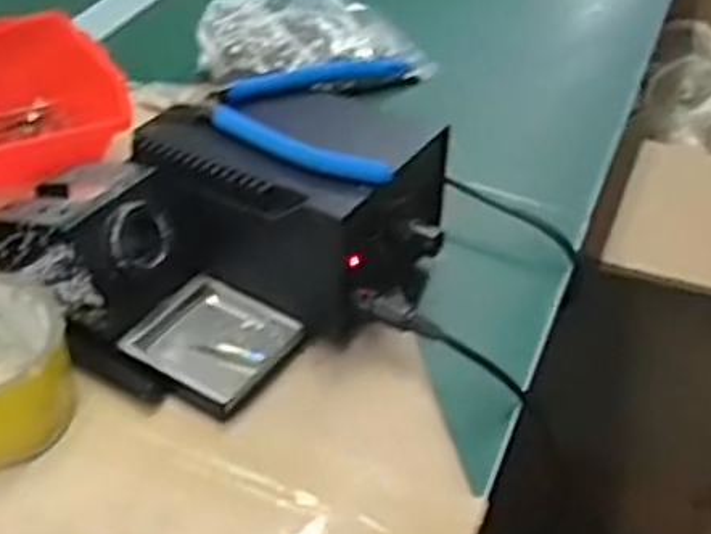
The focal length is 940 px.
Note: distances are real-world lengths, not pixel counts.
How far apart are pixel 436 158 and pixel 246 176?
11.6 cm

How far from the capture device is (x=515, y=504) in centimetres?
120.2

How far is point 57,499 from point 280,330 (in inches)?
5.70

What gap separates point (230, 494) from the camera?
419 mm

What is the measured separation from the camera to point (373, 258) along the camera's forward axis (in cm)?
49.7

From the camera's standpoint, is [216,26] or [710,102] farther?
[710,102]

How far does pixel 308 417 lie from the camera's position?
465mm

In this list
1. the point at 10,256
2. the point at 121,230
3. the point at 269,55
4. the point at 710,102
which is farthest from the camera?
the point at 710,102

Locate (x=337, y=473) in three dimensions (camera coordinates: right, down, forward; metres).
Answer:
(-0.009, 0.097, 0.441)

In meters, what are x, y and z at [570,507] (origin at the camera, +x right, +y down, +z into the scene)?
(0.262, 0.295, 1.176)

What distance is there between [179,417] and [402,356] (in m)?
0.122

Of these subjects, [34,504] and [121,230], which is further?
[121,230]

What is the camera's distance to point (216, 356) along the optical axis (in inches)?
18.56

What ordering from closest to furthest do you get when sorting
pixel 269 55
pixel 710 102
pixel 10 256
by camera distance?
pixel 10 256
pixel 269 55
pixel 710 102

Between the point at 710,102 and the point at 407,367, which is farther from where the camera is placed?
the point at 710,102

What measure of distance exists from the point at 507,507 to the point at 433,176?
30.57 inches

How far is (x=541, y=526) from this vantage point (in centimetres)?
120.3

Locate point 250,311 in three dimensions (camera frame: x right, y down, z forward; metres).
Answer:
(-0.056, 0.024, 0.499)

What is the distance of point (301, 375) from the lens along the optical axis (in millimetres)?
483

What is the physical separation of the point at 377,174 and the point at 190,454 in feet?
0.533

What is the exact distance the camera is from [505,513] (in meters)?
1.203

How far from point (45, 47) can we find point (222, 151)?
0.219 metres

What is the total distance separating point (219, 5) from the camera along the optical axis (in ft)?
2.407
